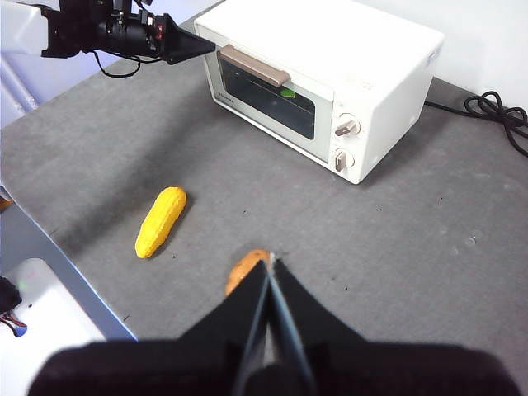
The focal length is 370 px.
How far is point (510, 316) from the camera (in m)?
0.522
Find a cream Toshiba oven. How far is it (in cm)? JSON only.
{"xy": [330, 82], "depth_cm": 52.5}
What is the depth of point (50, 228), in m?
0.649
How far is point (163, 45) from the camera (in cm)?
55.1
